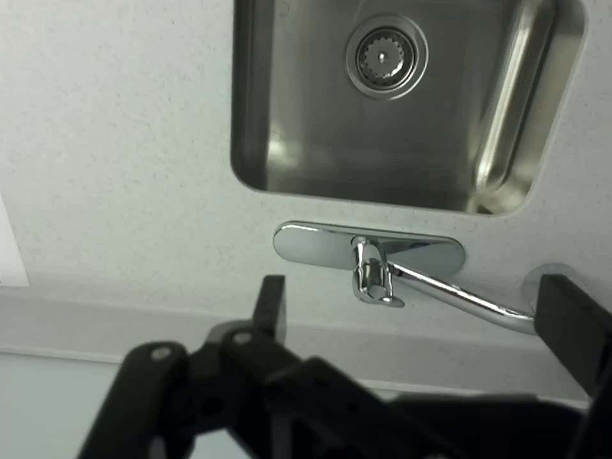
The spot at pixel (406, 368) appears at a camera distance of 62.2 cm.
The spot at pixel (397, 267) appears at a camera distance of 55.4 cm.
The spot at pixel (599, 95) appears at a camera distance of 52.2 cm.
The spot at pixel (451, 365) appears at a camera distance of 63.4 cm.
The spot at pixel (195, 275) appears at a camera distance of 66.0 cm.
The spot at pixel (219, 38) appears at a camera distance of 51.9 cm.
